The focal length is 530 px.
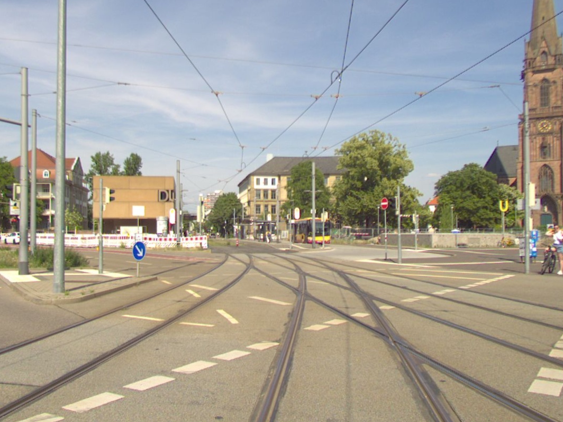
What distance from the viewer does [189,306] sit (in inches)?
455

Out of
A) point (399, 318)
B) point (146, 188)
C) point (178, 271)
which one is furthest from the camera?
point (146, 188)

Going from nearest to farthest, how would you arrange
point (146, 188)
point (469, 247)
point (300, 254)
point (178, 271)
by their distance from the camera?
point (178, 271)
point (300, 254)
point (469, 247)
point (146, 188)

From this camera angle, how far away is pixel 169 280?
1934 cm

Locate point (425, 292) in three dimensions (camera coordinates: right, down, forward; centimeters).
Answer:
(390, 220, 1499)

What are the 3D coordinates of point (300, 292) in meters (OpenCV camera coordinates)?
(0.50, 2.22, 14.83)

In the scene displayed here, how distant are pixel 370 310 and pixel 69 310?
6338 mm

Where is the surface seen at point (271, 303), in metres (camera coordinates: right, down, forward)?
(-0.24, 2.08, 12.16)

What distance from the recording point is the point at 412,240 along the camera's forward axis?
56.1m

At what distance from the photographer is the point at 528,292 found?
1536 cm

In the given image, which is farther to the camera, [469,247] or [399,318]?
[469,247]

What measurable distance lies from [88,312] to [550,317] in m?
9.04

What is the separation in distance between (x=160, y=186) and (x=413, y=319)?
2036 inches

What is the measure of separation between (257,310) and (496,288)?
28.6 ft

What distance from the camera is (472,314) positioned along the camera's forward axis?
10.9 meters

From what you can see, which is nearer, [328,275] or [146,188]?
[328,275]

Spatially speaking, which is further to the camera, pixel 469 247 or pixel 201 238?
pixel 469 247

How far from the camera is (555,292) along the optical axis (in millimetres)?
15444

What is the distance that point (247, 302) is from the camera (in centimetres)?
1240

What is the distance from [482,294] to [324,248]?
32.5 m

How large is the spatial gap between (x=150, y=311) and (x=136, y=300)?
83.3 inches

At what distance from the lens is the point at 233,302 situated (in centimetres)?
1256

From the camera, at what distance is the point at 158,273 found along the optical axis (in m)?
22.9
